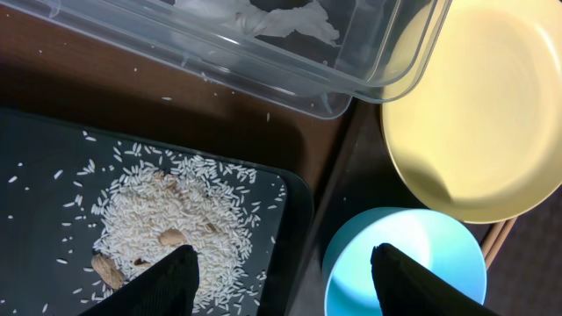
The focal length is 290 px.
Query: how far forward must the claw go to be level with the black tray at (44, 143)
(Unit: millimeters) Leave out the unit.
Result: 101
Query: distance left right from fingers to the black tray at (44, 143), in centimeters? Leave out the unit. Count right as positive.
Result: -16
